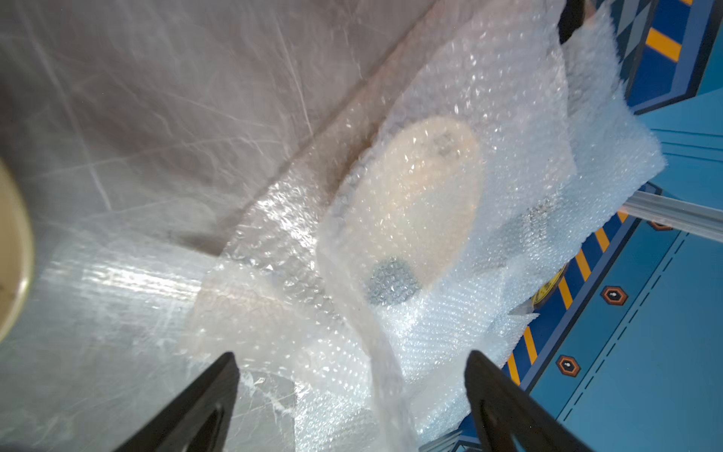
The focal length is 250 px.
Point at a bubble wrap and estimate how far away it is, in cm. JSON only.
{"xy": [510, 153], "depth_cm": 23.8}
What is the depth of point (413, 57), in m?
0.16
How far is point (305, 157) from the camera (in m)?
0.15
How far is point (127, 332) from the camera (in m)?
0.13
